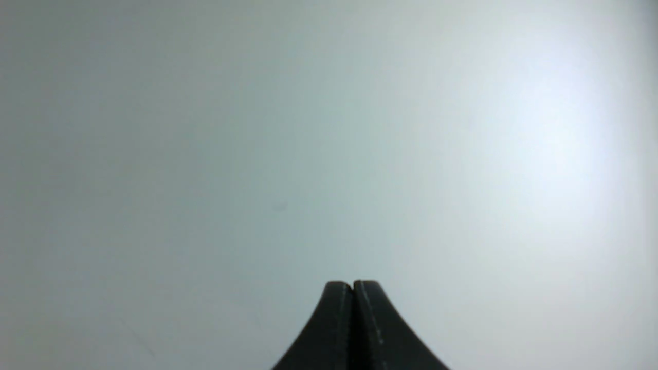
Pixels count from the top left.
**Question:** the depth at the surface at (30,93)? Roughly is fine.
**Answer:** About 36 centimetres.

**Question:** If I'm looking through this camera, how far away is the surface at (288,311)? Roughly is fine.
**Answer:** About 38 centimetres.

**Question:** Please tell me the depth of the surface at (598,311) as seen from the camera. Roughly is fine.
**Answer:** About 44 centimetres.

**Question:** Compare the surface at (636,167) with the surface at (64,261): which one is closer to the camera?
**Answer:** The surface at (64,261).

**Question:** nearer the camera? the surface at (585,226) or the surface at (58,264)
**Answer:** The surface at (58,264).

